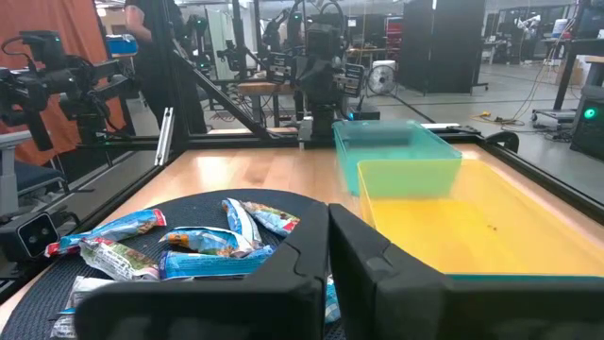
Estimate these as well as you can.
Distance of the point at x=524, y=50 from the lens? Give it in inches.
202.2 in

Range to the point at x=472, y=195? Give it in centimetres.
46.5 cm

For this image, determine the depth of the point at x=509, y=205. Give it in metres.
0.385 m

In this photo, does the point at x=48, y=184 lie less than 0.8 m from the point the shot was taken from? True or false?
false

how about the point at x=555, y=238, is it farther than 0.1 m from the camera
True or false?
true

